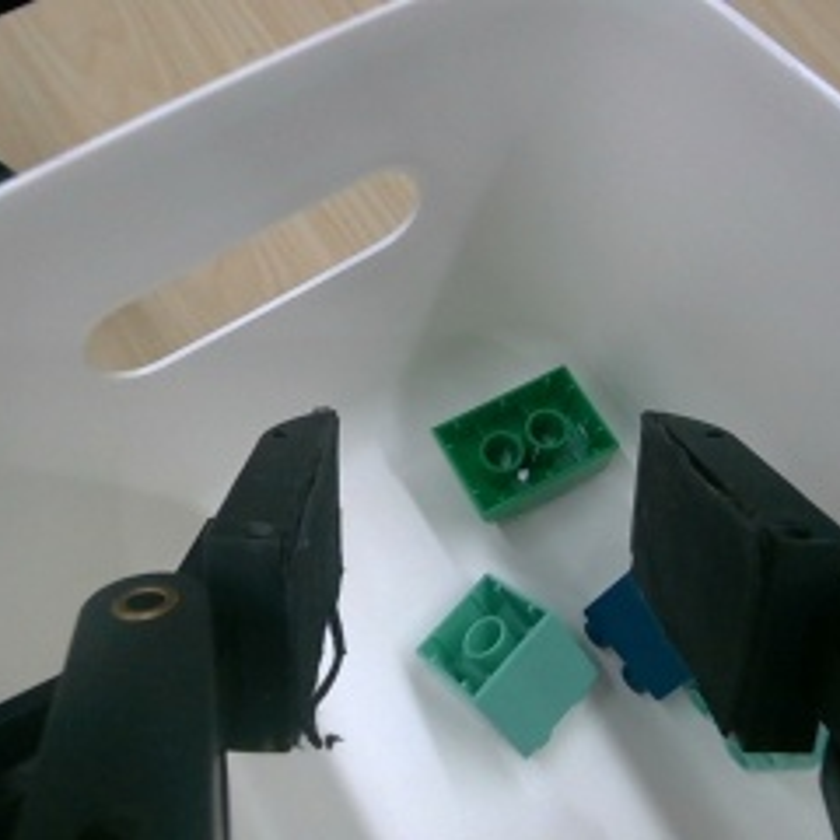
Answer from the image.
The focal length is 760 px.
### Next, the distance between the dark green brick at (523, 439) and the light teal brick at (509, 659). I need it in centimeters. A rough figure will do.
7

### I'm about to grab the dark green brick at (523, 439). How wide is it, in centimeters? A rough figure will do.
5

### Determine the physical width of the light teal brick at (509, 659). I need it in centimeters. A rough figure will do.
4

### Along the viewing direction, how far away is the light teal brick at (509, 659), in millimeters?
199

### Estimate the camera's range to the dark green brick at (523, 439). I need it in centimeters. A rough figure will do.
23

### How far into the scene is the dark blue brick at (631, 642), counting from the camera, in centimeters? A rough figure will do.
21

